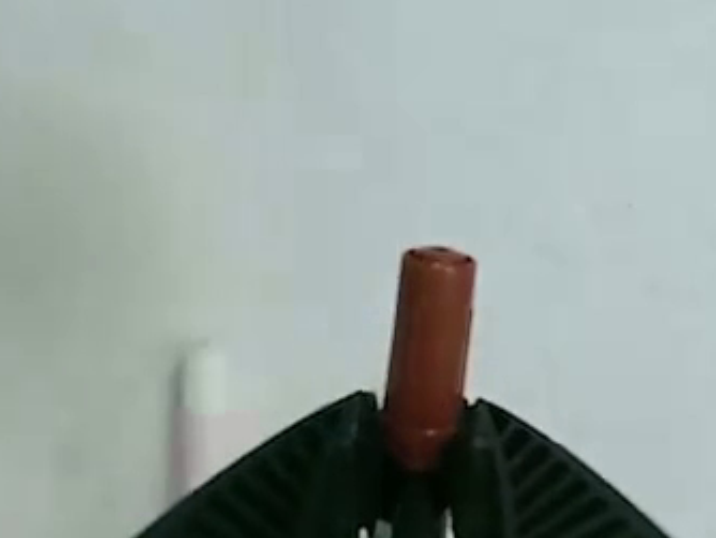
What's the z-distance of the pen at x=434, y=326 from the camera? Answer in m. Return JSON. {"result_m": 0.128}
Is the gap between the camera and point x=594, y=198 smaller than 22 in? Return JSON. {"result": true}
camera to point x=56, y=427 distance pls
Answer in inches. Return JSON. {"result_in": 9.6}
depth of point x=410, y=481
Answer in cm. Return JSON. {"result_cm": 12.9}
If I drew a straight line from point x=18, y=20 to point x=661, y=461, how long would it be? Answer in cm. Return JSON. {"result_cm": 19.7}
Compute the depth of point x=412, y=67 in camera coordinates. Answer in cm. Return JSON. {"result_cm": 25.0}
